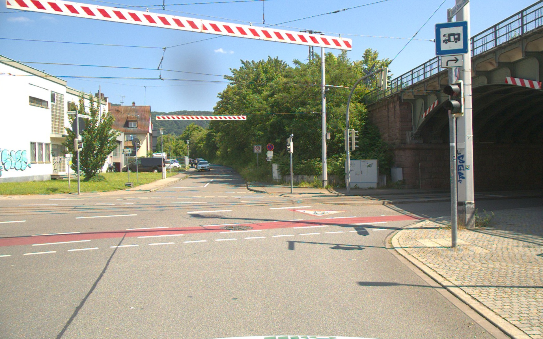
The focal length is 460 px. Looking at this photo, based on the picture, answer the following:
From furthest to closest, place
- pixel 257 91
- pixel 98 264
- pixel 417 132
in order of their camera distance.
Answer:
pixel 257 91
pixel 417 132
pixel 98 264

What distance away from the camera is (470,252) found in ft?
26.9

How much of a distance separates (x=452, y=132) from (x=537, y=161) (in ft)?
26.1

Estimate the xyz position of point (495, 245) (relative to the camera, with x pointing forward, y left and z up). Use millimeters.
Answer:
(8625, -4150, -1428)

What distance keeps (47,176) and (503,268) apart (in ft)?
122

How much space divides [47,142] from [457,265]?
3683cm

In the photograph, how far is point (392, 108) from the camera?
30.5m

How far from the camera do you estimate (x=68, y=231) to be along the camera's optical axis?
1090 centimetres

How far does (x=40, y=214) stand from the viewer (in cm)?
1521

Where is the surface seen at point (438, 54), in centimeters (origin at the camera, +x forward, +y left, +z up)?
(881, -314, 206)

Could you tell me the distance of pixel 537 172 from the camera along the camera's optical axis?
3266 centimetres

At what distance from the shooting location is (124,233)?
34.2 ft

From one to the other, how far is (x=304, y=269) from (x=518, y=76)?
1521 cm

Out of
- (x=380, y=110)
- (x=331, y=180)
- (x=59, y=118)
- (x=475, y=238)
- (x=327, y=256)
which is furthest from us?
(x=59, y=118)

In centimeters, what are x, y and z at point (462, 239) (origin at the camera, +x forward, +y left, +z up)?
(958, -391, -145)

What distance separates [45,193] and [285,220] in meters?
17.5

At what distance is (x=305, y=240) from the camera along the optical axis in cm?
982

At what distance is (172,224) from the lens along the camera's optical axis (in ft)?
39.8

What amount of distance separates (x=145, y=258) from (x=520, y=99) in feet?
79.4

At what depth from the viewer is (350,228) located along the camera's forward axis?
1189cm

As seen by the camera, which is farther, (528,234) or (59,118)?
(59,118)

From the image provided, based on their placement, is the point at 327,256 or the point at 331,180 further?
the point at 331,180

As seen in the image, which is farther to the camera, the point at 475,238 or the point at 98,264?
the point at 475,238
